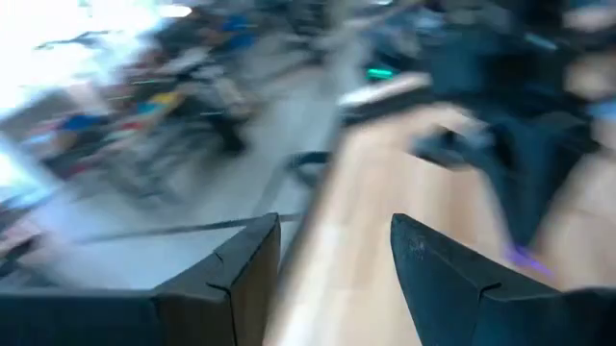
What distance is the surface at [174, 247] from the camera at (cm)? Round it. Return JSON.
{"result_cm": 273}

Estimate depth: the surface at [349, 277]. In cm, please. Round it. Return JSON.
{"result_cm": 45}

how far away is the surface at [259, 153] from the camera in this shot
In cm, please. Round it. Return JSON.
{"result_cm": 332}

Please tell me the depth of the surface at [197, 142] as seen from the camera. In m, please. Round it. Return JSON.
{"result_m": 3.68}

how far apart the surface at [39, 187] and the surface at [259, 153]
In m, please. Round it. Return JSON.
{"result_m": 3.35}

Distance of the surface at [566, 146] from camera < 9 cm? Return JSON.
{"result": false}

